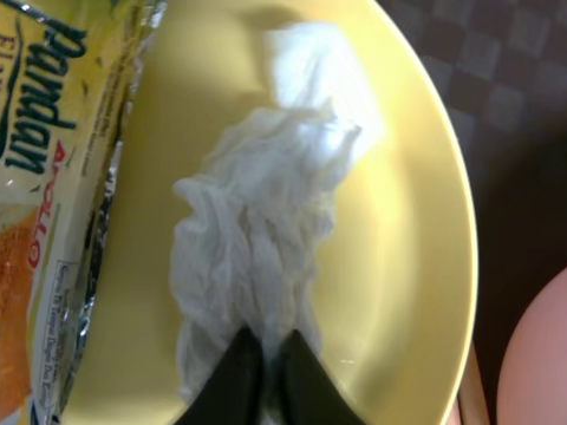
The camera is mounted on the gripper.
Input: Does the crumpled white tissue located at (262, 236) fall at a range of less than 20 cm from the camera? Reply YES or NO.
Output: YES
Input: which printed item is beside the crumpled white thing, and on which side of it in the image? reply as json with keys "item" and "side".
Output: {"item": "snack wrapper", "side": "left"}
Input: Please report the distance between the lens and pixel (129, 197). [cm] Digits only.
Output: 10.4
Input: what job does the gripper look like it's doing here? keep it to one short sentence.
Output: it seems to be picking up or putting down a crumpled white tissue.
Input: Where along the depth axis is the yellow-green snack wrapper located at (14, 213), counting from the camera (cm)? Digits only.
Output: 9.4
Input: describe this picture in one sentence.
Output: a dark gripper is at a crumpled white tissue over a yellow plate, with a shiny snack wrapper on the left and part of a pink rounded object on the right.
